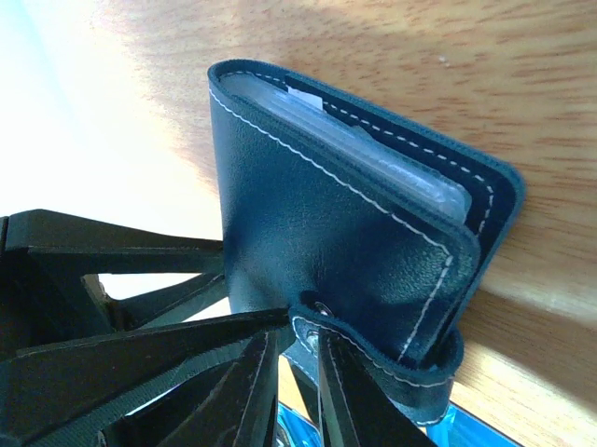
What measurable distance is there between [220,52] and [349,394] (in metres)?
0.103

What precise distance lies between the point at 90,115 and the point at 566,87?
0.406 metres

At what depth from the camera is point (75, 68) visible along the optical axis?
0.322m

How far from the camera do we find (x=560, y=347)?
65 mm

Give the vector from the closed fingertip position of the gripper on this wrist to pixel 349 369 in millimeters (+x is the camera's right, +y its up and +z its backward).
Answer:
(10, 5, 25)

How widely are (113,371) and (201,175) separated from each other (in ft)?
0.354

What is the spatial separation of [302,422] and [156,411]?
0.121m

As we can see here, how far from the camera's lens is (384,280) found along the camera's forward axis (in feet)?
0.225

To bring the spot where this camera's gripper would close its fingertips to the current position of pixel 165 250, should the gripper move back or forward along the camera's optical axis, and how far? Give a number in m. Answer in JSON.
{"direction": "forward", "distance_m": 0.028}

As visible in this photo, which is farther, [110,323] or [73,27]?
[73,27]

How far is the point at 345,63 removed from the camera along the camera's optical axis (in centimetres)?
7.7

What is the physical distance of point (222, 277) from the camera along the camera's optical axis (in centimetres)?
14.3

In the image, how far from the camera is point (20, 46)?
1.530 feet

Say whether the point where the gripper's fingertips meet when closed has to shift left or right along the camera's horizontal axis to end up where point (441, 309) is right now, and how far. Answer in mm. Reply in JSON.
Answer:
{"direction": "right", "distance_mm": 24}

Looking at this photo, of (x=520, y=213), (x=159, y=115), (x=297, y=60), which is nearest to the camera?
(x=520, y=213)

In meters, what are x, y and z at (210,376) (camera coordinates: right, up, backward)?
(-0.028, -0.051, -0.119)

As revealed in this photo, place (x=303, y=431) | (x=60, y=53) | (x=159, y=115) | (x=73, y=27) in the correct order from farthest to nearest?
(x=60, y=53)
(x=73, y=27)
(x=303, y=431)
(x=159, y=115)

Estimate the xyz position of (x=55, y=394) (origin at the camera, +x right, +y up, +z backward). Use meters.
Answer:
(-0.050, -0.036, -0.076)

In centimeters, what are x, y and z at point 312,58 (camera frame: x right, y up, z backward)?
(0.4, 3.7, -8.4)

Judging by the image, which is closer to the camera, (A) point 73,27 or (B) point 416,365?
(B) point 416,365

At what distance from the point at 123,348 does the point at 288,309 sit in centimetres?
4.5

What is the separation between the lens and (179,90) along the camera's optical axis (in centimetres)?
15.4

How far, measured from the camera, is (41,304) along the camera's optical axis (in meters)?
0.117

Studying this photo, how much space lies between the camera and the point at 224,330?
0.337ft

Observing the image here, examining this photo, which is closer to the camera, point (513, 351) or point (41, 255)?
point (513, 351)

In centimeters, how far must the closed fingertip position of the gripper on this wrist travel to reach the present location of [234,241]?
4.0
